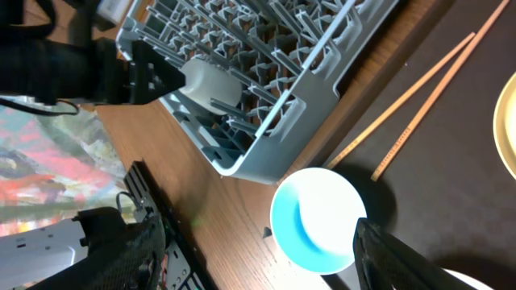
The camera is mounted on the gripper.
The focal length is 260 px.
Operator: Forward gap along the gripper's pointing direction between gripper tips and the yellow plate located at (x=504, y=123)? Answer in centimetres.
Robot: 16.8 centimeters
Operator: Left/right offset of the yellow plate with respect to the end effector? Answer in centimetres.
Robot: 24.1 centimeters right
